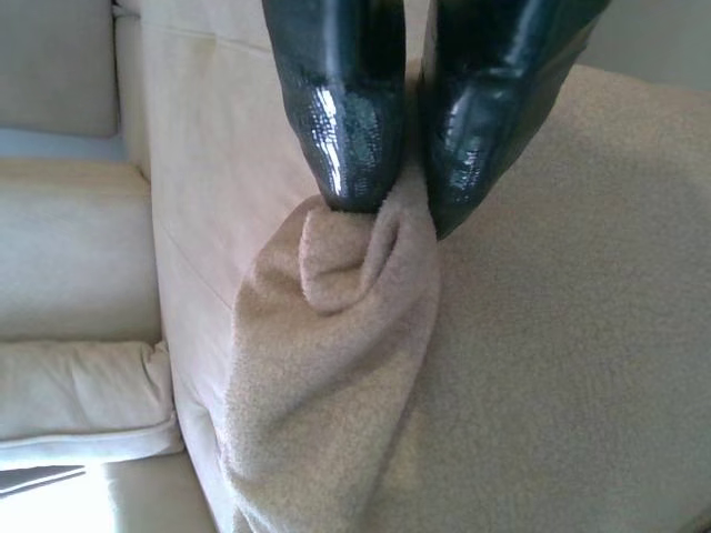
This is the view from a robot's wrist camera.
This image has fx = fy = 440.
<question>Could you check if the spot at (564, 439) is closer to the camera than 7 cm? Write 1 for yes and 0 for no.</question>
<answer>0</answer>
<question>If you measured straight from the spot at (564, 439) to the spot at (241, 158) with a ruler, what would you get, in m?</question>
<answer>I get 0.367 m.</answer>
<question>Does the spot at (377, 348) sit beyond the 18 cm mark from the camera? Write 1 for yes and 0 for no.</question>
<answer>0</answer>
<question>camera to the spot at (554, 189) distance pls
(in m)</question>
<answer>Maybe 0.115 m.</answer>
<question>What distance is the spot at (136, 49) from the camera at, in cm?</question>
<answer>Around 88.0 cm.</answer>
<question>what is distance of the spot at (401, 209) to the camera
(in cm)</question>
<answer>I'd estimate 7.2 cm.</answer>
